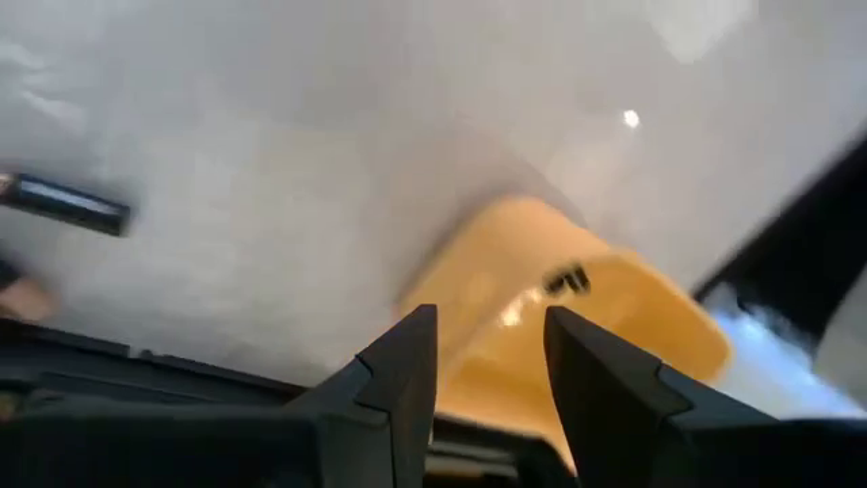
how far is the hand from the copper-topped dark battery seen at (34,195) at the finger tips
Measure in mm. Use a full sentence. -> The copper-topped dark battery seen at (34,195) is located 135 millimetres from the end effector's fingertips.
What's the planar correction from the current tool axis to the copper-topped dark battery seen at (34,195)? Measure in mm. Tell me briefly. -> Shift 129 millimetres to the left and 26 millimetres up.
